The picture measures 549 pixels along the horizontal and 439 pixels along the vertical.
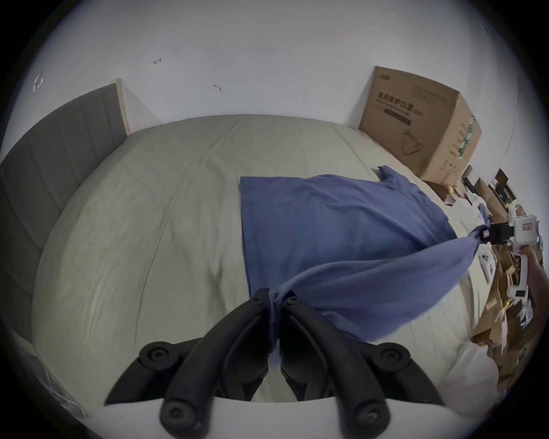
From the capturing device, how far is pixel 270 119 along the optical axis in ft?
2.35

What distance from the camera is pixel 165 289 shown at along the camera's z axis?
175mm

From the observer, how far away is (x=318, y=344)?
0.05 meters

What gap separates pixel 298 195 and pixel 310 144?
318 mm

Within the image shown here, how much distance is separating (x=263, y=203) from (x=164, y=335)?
0.26 meters

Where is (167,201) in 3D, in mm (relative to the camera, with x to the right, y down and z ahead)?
(-216, -37, 281)

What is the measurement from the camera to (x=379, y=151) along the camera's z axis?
2.095 feet

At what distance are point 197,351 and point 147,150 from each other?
664 mm

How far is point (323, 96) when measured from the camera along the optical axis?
75.0cm

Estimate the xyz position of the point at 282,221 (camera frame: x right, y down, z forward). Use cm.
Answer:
(1.3, 0.1, 27.1)

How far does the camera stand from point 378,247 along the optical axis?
0.813 ft

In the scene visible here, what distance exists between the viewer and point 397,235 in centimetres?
26.9

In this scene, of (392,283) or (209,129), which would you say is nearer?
(392,283)

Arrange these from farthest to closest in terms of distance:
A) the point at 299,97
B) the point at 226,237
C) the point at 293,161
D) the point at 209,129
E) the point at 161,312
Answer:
the point at 299,97 > the point at 209,129 > the point at 293,161 > the point at 226,237 > the point at 161,312

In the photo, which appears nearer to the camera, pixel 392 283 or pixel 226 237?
pixel 392 283

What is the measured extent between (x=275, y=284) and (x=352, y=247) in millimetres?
139

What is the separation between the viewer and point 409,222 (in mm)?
309

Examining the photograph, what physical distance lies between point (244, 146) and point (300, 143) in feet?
0.64

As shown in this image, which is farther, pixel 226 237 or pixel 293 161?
pixel 293 161

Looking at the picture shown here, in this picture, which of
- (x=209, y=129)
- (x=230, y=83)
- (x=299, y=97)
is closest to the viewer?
(x=209, y=129)

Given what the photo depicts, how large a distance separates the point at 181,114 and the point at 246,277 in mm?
951

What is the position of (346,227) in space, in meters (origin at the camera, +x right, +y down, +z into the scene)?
(0.128, 0.012, 0.274)

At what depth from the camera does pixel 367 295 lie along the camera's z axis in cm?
15.8
